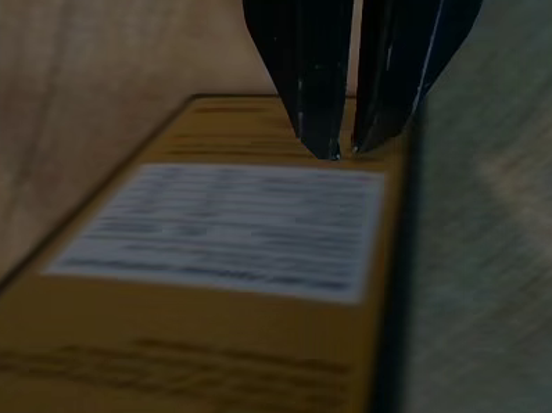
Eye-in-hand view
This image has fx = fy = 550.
(1) From this vantage point, how far off is the point at (222, 230), in inches? Reply in plain English.
Solution: Along the camera's viewing axis, the point at (222, 230) is 4.5 inches out.
(2) is the point at (180, 359) closer than 5 inches to the camera
(yes/no)
Solution: Yes.
(3) How far would I have to move to get from the point at (13, 17) to the point at (250, 311) in a straight line, in inches? Reply in plain English.
Solution: The distance of the point at (13, 17) from the point at (250, 311) is about 5.5 inches.
(4) depth of the point at (13, 17)
I need it in inches. Reply in plain English.
Solution: From where the picture was taken, the point at (13, 17) is about 7.0 inches away.
(5) how far apart the point at (178, 326) and the point at (325, 258)
I need it in inches. Reply in plain English.
Solution: From the point at (178, 326) to the point at (325, 258) it is 1.2 inches.
(6) The point at (325, 258) and the point at (530, 259): which one is nearer to the camera? Reply in plain English.
Solution: Comparing the point at (325, 258) with the point at (530, 259), the nearer to the camera is the point at (325, 258).
(7) Tell me how far into the scene the point at (250, 311) sits, measured from the camera. I need it in inches. Reply in plain English.
Solution: The distance between the lens and the point at (250, 311) is 3.8 inches.
